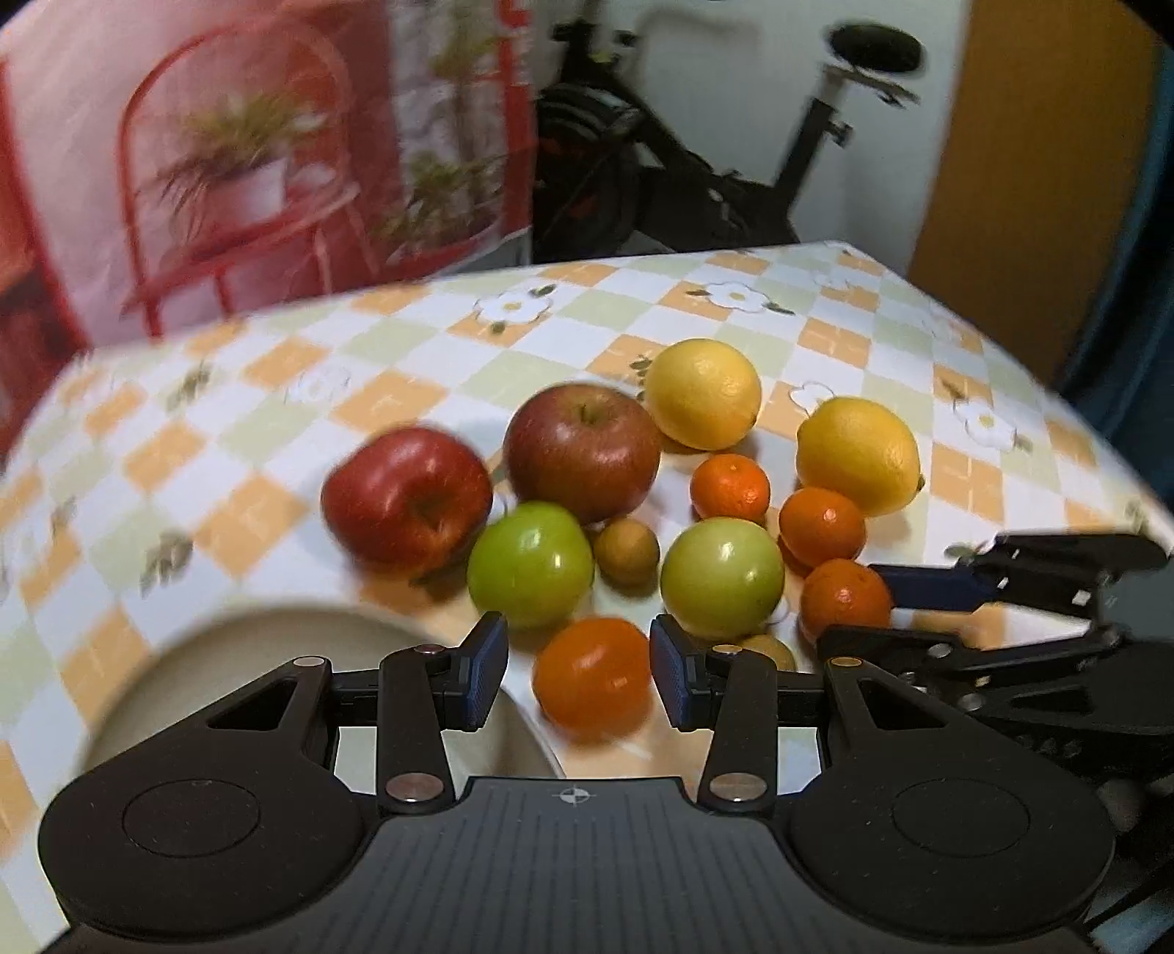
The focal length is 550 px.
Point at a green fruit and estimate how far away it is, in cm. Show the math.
Location: (532, 568)
Opposite edges: (477, 606), (583, 532)
Size in the image = √((583 - 477)² + (606 - 532)²) = 129 px
Actual size ≈ 4.7 cm
Distance = focal length × actual size / size in the image = 550 × 4.7 / 129 = 20.0 cm
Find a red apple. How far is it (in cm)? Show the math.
Location: (580, 448)
Opposite edges: (511, 422), (654, 477)
Size in the image = √((654 - 511)² + (477 - 422)²) = 153 px
Actual size ≈ 6.3 cm
Distance = focal length × actual size / size in the image = 550 × 6.3 / 153 = 22.6 cm
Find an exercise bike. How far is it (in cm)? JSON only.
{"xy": [596, 194], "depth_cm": 120.8}
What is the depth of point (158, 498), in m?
0.26
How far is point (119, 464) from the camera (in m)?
0.28
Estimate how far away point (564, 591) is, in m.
0.20
